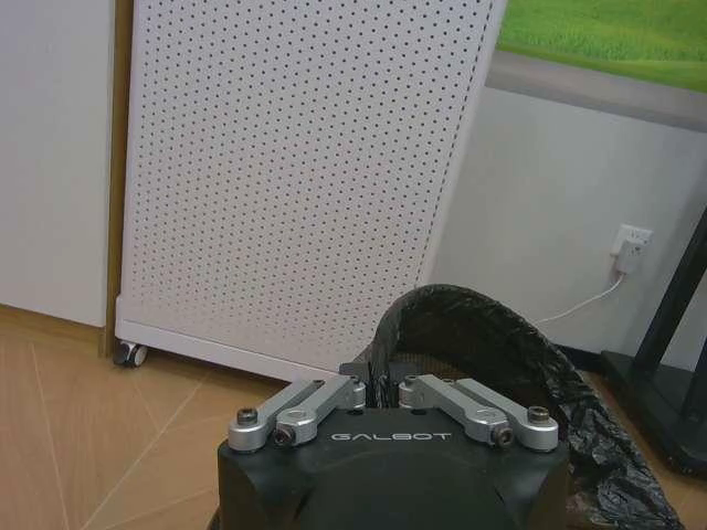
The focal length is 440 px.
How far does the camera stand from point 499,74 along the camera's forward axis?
3.413 ft

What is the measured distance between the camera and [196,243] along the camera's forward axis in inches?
28.72

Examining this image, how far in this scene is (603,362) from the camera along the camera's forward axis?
1161mm

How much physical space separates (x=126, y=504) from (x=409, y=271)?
20.15 inches

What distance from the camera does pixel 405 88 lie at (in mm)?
631

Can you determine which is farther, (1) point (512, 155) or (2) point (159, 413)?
(1) point (512, 155)

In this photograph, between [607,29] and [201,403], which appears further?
[607,29]

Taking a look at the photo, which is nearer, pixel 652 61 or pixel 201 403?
pixel 201 403

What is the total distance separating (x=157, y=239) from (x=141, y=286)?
9.6cm

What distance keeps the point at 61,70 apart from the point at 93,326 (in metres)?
0.440

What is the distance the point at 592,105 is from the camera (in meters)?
1.042

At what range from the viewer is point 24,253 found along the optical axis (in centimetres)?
75.5

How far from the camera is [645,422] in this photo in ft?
3.356

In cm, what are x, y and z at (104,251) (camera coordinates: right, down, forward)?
(-43.5, -3.7, 74.5)

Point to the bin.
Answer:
(497, 342)

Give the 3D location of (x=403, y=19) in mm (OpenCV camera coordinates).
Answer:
(66, -355, 605)

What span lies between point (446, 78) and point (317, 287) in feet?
1.241

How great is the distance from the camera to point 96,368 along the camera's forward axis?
789 mm
